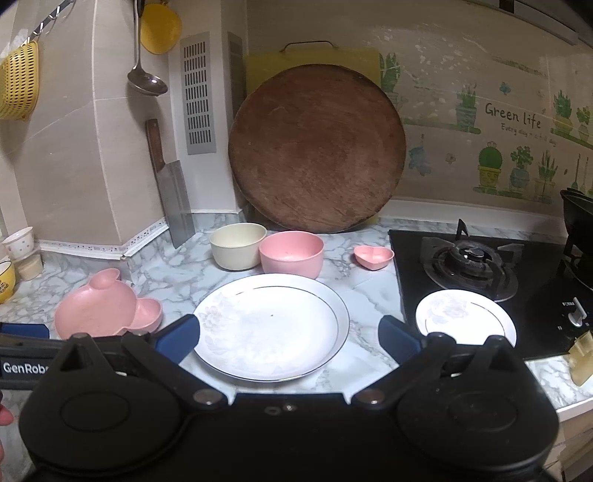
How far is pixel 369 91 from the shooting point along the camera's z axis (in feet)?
1.530

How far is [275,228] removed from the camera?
0.682 metres

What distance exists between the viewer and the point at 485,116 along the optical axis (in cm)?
52.1

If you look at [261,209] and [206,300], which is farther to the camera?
[261,209]

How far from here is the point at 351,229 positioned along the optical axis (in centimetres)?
65.8

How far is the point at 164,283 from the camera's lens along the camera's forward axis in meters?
0.479

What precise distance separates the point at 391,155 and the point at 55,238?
2.757 feet

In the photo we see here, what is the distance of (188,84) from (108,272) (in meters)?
0.451

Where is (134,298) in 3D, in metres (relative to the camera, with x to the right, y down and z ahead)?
(-0.254, 0.075, 0.391)

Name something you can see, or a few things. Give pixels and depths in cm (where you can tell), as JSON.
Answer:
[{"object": "pink bear-shaped plate", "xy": [98, 310], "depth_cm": 39.5}, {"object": "large white plate", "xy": [272, 326], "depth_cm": 36.0}, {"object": "cream bowl", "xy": [237, 245]}, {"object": "cleaver", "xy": [174, 200], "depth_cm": 59.8}, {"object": "pink bowl", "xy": [292, 253]}, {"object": "small pink heart dish", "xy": [373, 257], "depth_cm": 52.3}]

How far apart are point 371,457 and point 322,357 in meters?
0.276

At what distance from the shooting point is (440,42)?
0.465m

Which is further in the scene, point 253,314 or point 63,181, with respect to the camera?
point 63,181

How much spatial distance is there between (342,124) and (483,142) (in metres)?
0.406

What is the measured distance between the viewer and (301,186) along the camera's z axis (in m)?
0.590

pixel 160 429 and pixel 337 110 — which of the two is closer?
pixel 160 429

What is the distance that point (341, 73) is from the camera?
0.456m

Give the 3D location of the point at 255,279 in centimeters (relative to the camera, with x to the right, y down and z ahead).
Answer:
(-5.5, 4.3, 42.2)
